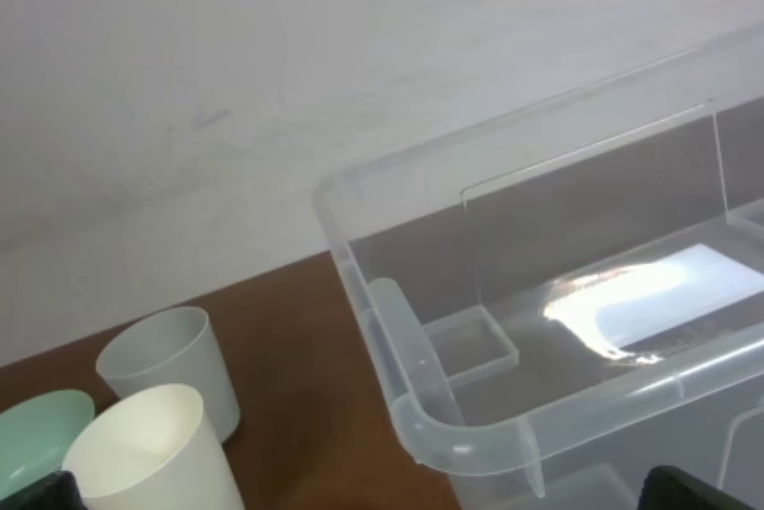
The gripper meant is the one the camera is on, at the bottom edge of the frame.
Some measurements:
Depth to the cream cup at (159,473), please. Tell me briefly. About 263 mm from the camera.
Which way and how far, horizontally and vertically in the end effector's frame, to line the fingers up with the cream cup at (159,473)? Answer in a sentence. Move 95 mm left and 117 mm down.
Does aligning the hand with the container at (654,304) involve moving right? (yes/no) Yes
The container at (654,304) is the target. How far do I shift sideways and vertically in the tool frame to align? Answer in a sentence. It's 191 mm right and 103 mm down.
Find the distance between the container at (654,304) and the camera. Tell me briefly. Maybe 386 mm.
